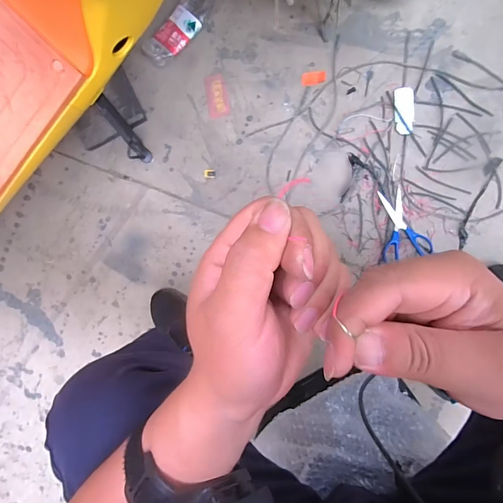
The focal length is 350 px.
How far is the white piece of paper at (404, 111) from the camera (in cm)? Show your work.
Edge pixels: (403, 87), (405, 135)
Physical span ≈ 9.8 cm
Span in pixels = √((405 - 403)² + (135 - 87)²) = 48 px
Distance from the camera = focal length × physical span / span in pixels = 350 × 9.8 / 48 = 71.5 cm
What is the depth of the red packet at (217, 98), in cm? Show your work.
Edge pixels: (213, 75), (220, 117)
Physical span ≈ 9.4 cm
Span in pixels = √((220 - 213)² + (117 - 75)²) = 43 px
Distance from the camera = focal length × physical span / span in pixels = 350 × 9.4 / 43 = 76.5 cm
